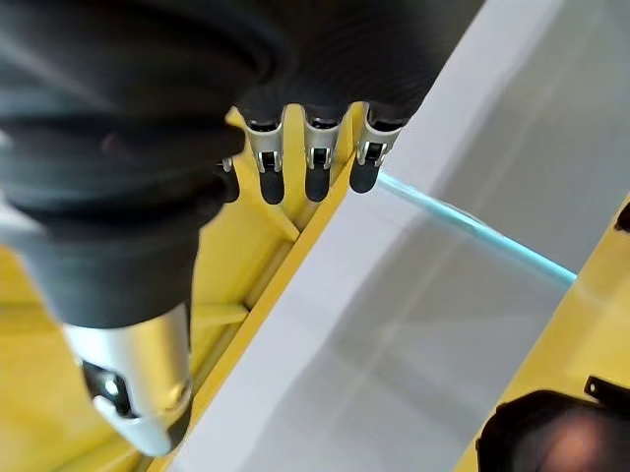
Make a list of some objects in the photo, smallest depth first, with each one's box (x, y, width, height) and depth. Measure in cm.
1. black plastic part: [167, 400, 25, 49], 8.2 cm
2. black plastic part: [349, 159, 30, 35], 16.2 cm
3. black plastic part: [259, 169, 25, 36], 17.1 cm
4. black plastic part: [305, 165, 25, 38], 18.4 cm
5. black plastic part: [584, 376, 46, 40], 23.1 cm
6. black plastic part: [475, 390, 126, 82], 31.1 cm
7. black plastic part: [614, 204, 16, 29], 32.7 cm

